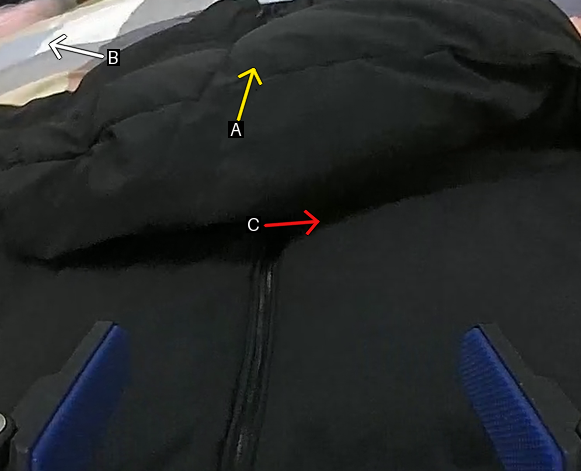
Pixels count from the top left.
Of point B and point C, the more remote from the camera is point B.
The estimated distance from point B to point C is 74.1 cm.
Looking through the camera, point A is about 26.4 cm away.
